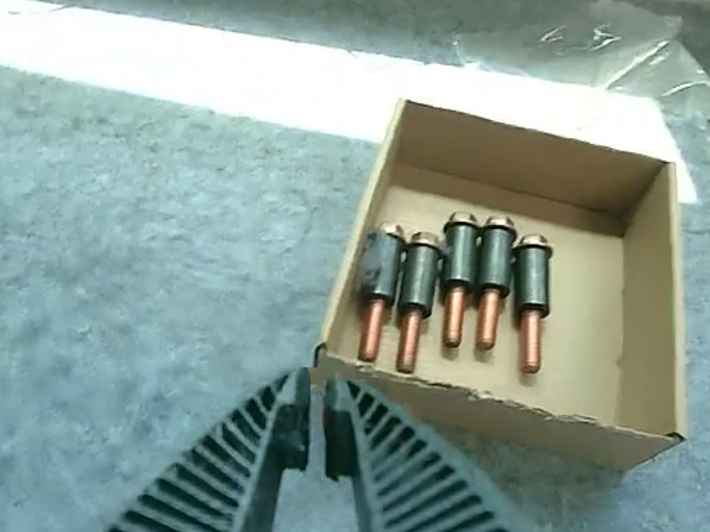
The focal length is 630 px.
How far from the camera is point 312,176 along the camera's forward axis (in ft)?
1.18

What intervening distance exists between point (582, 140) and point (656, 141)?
9.9 centimetres

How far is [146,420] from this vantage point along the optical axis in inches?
11.06

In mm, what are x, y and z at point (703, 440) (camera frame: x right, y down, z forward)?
(164, 82, 296)

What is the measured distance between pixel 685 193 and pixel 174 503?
367 millimetres

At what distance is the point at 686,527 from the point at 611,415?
0.06 meters

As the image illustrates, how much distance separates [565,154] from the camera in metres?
0.33

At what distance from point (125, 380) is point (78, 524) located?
2.44 inches

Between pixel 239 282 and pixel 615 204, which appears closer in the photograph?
pixel 239 282

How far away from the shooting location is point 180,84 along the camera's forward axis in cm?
38.8

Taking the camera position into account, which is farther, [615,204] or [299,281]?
[615,204]

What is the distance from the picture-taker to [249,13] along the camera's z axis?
426 millimetres

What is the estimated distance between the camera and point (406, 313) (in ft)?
1.01

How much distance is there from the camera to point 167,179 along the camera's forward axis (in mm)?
350

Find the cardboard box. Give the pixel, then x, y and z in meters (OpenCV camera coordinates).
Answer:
(653, 296), at (0.141, 0.014, 0.297)

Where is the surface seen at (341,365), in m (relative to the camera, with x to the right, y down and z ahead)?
(-0.005, 0.040, 0.255)

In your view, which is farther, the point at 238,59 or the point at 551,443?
the point at 238,59

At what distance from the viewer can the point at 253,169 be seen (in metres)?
0.36
